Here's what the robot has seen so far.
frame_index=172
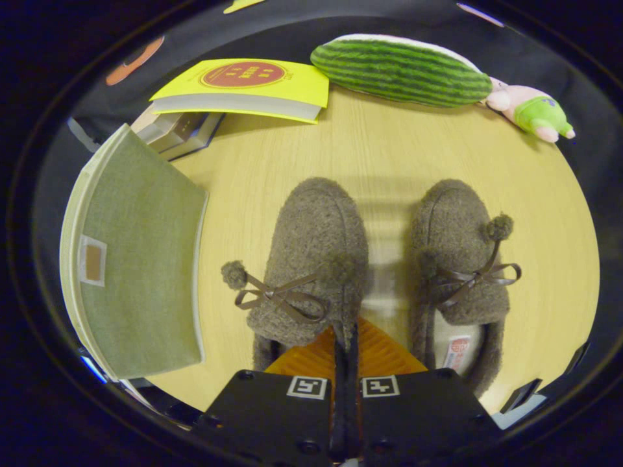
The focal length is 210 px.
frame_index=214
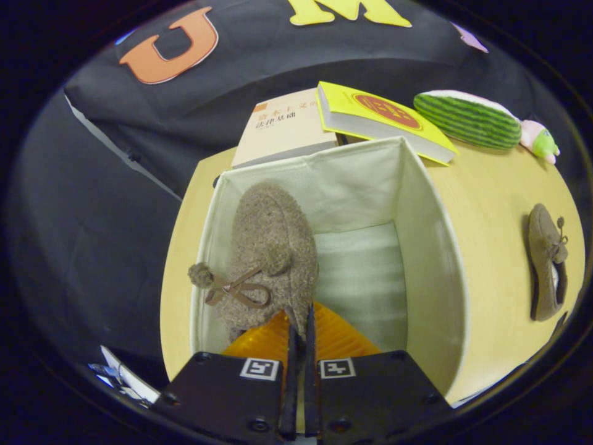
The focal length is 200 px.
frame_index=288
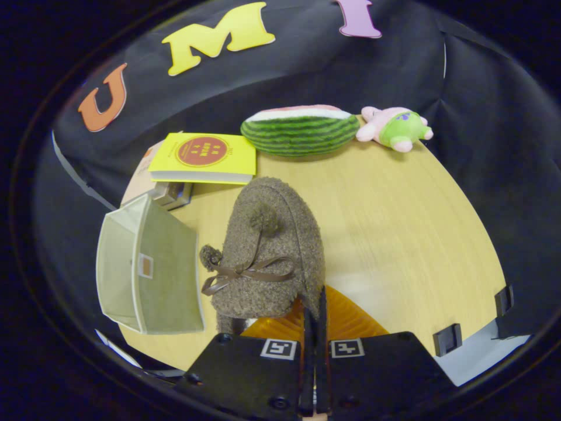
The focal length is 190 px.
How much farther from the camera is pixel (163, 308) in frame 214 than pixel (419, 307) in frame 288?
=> 4.8 inches
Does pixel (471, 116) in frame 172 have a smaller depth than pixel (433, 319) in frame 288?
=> no
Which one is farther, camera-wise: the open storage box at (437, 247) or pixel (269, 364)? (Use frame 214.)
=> the open storage box at (437, 247)
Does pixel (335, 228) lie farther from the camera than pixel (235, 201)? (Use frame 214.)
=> yes
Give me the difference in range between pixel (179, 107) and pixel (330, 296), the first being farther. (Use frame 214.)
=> roughly 7.8 inches
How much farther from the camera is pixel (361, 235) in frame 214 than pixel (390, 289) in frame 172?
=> 4.0 inches
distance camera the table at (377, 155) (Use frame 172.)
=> roughly 8.7 inches
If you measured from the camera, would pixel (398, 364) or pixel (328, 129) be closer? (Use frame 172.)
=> pixel (398, 364)
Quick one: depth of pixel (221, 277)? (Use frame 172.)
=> roughly 8.8 inches
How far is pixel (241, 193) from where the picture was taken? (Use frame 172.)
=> roughly 9.8 inches
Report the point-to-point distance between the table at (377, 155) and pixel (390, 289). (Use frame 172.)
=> roughly 6.7 inches
